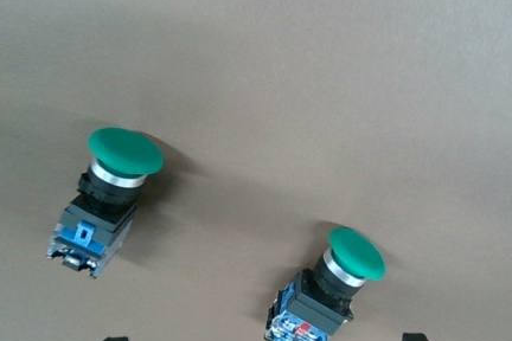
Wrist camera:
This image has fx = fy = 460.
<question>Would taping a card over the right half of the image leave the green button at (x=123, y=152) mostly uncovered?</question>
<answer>yes</answer>
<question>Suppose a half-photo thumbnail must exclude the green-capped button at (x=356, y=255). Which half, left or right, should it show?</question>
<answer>left</answer>
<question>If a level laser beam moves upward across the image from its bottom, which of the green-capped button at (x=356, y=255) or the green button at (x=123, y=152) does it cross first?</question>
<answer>the green-capped button</answer>
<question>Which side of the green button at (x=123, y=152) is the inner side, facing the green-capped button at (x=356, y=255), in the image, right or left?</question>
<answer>right</answer>
